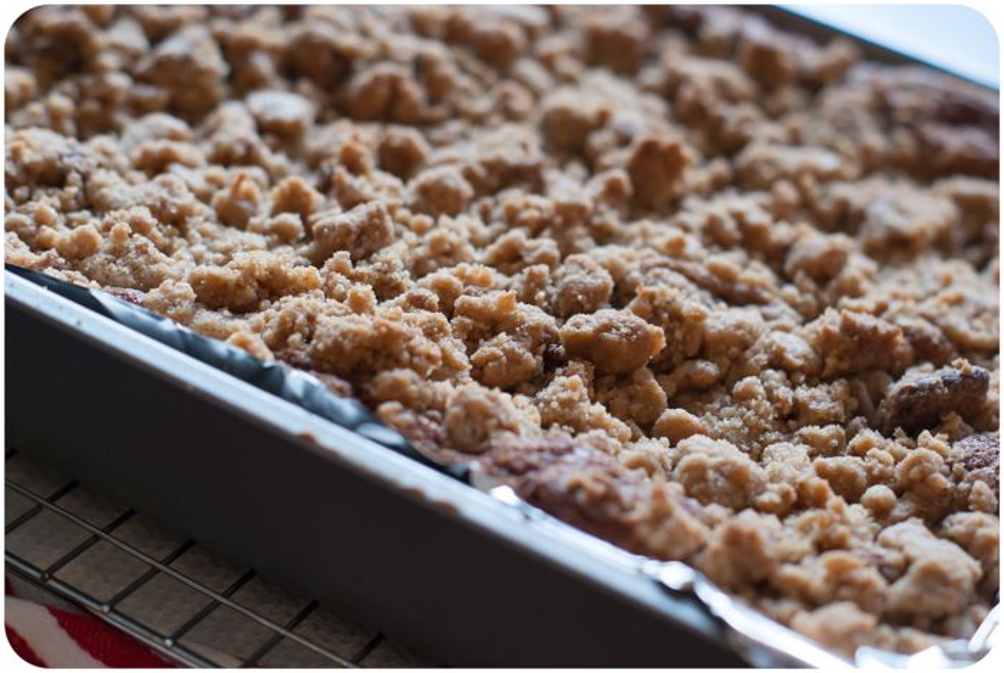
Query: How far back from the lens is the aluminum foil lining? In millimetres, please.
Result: 388mm
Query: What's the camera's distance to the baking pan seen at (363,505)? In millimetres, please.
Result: 413mm
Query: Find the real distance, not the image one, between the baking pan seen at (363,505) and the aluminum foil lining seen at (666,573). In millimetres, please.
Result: 71mm
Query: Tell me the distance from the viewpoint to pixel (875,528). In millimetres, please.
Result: 426mm
